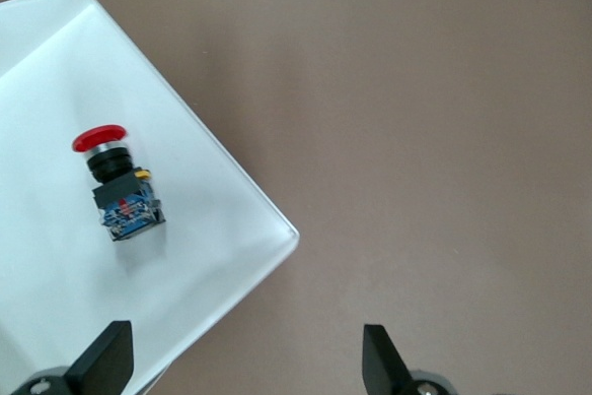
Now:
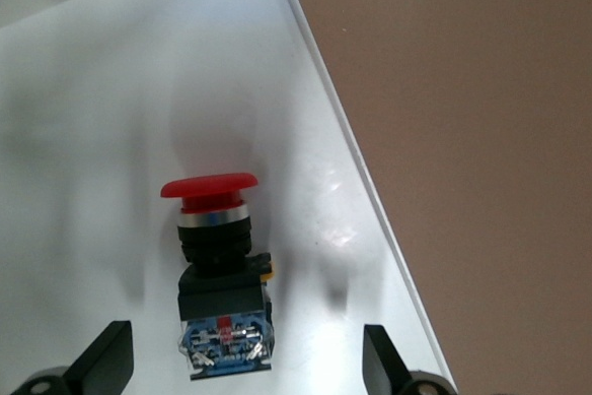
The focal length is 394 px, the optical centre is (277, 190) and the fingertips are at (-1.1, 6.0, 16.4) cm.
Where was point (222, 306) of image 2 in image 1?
[119, 193]
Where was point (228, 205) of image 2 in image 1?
[109, 140]
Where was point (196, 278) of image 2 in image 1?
[101, 184]
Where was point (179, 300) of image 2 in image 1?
[95, 198]
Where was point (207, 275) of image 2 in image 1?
[107, 181]
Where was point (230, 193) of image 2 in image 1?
[110, 136]
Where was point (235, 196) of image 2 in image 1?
[113, 136]
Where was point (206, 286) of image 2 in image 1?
[107, 186]
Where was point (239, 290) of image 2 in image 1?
[126, 181]
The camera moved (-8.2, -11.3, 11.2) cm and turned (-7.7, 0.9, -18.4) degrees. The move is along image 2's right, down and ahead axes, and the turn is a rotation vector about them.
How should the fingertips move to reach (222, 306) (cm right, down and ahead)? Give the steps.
Match in image 1: (119, 193)
Lens distortion: small
With the camera's turn undone = (119, 193) rotated by (7.7, -0.9, 18.4) degrees = (125, 88)
Shift in y = 88 - 306 = -218 px
Pixels from centre = 88 - 190 = -102 px
Depth = (focal length * move down - pixels from centre * move ahead) / shift = (394 * (-11.3) - (-102) * 11.2) / (-218) = (-4452.2 - (-1142.4)) / (-218) = -3309.8 / (-218) = 15.2 cm
Right of the camera = (x - centre x) * depth / focal length = (222 - 277) * 15.2 / 394 = -2.1 cm
Down from the camera = (y - centre y) * depth / focal length = (306 - 190) * 15.2 / 394 = 4.5 cm
Offset = (right, down, depth) - fingertips = (-2.1, 4.5, 15.2) - (-1.1, 6.0, 16.4) = (-1.0, -1.5, -1.2) cm
Between the fingers? maybe
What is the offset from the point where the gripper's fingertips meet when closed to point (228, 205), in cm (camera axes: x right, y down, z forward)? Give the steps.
Match in image 1: (109, 140)
Lens distortion: small
With the camera's turn undone = (109, 140) rotated by (7.7, -0.9, 18.4) degrees = (130, 31)
Shift in y = 31 - 205 = -174 px
Pixels from centre = 31 - 190 = -159 px
Depth = (focal length * move down - pixels from centre * move ahead) / shift = (394 * (-11.3) - (-159) * 11.2) / (-174) = (-4452.2 - (-1780.8)) / (-174) = -2671.4 / (-174) = 15.4 cm
Right of the camera = (x - centre x) * depth / focal length = (228 - 277) * 15.4 / 394 = -1.9 cm
Down from the camera = (y - centre y) * depth / focal length = (205 - 190) * 15.4 / 394 = 0.6 cm
Offset = (right, down, depth) - fingertips = (-1.9, 0.6, 15.4) - (-1.1, 6.0, 16.4) = (-0.8, -5.4, -1.0) cm
Between the fingers? no
